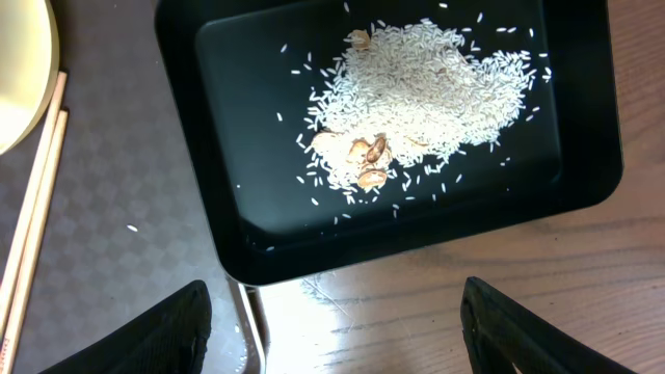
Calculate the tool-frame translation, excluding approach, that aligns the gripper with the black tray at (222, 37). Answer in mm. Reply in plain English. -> It's 74 millimeters to the left and 68 millimeters up.
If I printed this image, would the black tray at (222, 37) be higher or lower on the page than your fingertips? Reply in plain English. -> In the image, the black tray at (222, 37) appears higher than the fingertips.
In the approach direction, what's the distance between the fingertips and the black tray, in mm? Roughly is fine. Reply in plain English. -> 179 millimeters more.
